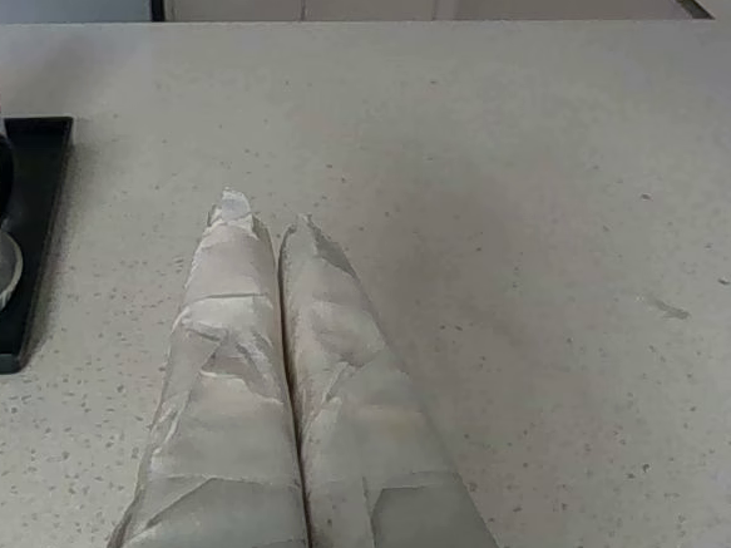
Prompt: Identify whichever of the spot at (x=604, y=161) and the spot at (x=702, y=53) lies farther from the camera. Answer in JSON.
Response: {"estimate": "spot at (x=702, y=53)"}

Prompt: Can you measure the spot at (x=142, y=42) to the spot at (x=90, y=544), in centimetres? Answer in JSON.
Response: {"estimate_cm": 46.1}

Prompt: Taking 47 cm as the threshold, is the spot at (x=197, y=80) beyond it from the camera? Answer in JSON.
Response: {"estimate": true}

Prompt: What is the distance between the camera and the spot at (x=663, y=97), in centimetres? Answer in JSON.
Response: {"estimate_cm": 67.4}

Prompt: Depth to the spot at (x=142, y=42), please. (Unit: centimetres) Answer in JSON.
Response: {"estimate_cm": 65.7}

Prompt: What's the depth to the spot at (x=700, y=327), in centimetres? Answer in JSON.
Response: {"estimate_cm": 48.0}

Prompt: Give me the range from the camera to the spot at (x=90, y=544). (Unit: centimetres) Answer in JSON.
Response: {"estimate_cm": 32.3}

